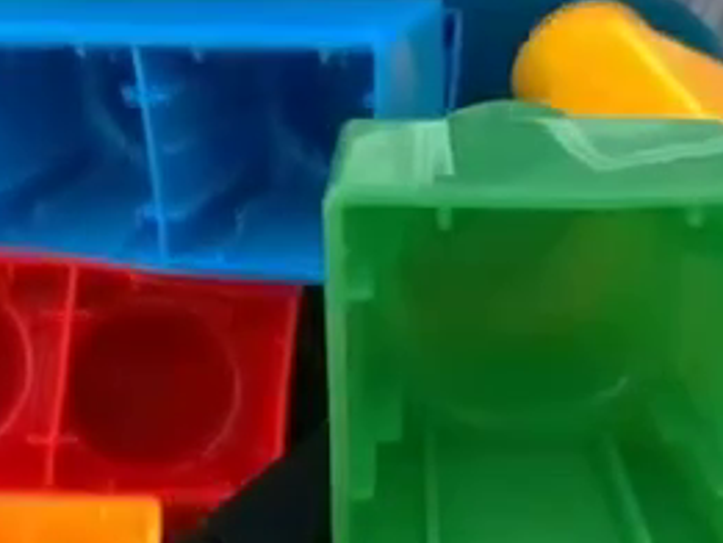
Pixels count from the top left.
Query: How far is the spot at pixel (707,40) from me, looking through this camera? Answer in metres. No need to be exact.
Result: 0.15 metres
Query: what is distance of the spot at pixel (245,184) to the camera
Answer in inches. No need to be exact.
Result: 5 inches
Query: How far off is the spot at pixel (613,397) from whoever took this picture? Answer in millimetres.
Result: 85 millimetres
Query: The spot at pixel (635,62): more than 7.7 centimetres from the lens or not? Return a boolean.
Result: True
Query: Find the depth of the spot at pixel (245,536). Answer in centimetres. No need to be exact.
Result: 7 centimetres
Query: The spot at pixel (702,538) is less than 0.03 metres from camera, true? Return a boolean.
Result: False
